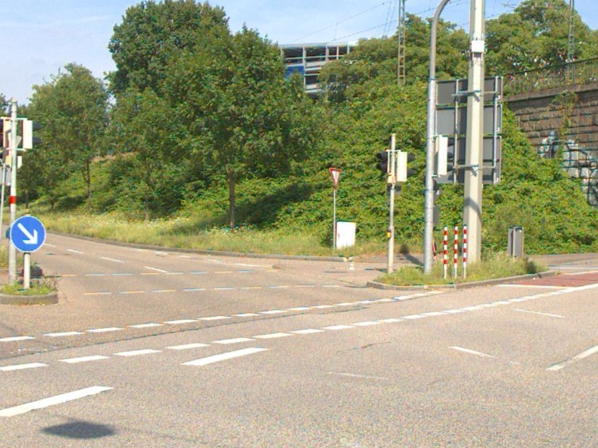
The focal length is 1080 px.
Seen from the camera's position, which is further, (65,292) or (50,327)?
(65,292)

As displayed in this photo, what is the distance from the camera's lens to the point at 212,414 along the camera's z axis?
332 inches

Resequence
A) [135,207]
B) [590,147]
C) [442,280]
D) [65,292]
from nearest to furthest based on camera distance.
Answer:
[65,292] → [442,280] → [590,147] → [135,207]

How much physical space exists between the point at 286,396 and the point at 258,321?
6.07 m

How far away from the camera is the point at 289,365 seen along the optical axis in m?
11.0

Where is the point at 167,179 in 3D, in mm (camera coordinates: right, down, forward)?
(-7906, -2601, 65840)

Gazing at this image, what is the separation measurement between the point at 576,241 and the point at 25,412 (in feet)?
107

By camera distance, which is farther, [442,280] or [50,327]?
[442,280]

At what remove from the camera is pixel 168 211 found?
6390cm

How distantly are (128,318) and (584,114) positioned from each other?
32.5m

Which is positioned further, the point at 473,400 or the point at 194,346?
the point at 194,346

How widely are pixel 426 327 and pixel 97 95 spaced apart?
200 ft

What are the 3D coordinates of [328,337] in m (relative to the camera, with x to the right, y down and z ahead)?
(0.36, 1.34, 13.38)

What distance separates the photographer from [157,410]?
8682 millimetres

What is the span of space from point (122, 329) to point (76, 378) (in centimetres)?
405

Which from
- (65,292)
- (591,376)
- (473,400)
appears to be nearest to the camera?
(473,400)

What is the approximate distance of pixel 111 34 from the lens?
75738 millimetres

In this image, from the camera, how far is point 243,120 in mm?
43484

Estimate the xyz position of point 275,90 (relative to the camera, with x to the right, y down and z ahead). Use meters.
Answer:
(-0.90, -5.07, 43.16)

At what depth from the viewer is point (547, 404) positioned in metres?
8.79

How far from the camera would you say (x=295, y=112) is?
145 feet

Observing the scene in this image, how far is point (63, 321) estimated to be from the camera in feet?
50.3

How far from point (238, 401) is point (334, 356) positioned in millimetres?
2776
